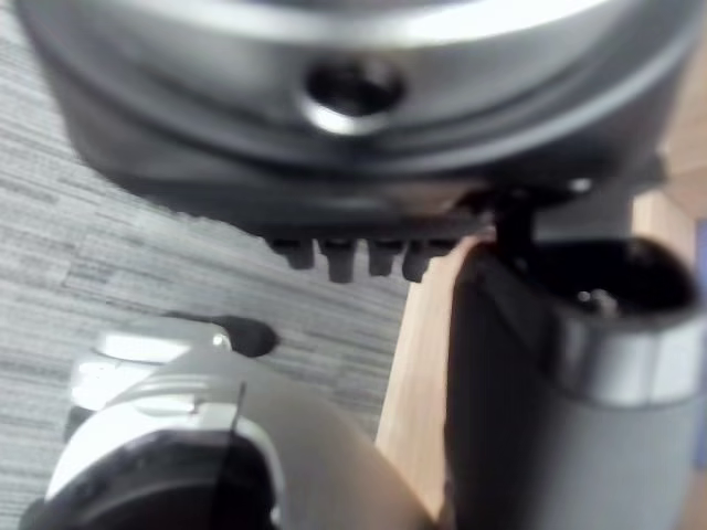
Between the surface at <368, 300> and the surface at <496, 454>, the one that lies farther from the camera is the surface at <368, 300>.
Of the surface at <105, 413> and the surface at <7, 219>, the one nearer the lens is the surface at <105, 413>.
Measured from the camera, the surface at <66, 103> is 5.5 centimeters away.
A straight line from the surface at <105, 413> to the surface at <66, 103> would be 8.2 centimeters long.
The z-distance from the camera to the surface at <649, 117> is 5.3 centimeters.
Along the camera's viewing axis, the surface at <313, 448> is 9.9 centimeters out.
